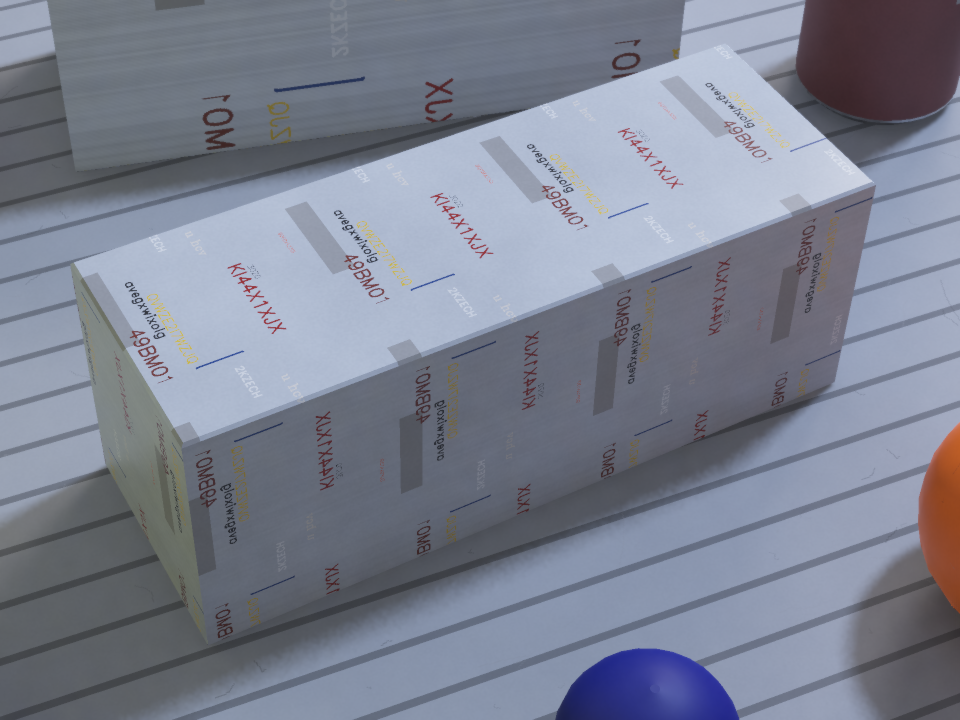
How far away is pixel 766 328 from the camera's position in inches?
20.30

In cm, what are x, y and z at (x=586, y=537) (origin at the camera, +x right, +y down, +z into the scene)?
(2.8, 4.6, 51.0)

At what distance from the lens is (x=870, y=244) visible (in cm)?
59.2

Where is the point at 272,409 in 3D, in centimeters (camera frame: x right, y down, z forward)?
(-4.6, 1.1, 43.9)

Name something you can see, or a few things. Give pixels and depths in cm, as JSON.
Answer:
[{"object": "box", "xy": [466, 330], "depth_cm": 45.8}]

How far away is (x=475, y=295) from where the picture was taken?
0.466 m

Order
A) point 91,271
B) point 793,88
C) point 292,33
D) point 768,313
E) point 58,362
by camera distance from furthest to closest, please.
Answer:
point 793,88, point 292,33, point 58,362, point 768,313, point 91,271

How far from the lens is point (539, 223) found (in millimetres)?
485

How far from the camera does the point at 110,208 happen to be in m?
0.598

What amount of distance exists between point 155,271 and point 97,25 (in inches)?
5.22

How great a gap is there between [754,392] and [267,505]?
0.482 ft

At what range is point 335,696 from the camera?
0.474 metres

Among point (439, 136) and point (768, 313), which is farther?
point (439, 136)

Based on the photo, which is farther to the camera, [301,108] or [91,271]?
[301,108]

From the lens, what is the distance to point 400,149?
62.0 cm

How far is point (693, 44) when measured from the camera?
662mm

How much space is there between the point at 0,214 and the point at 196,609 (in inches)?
6.84

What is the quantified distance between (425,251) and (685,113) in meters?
0.087
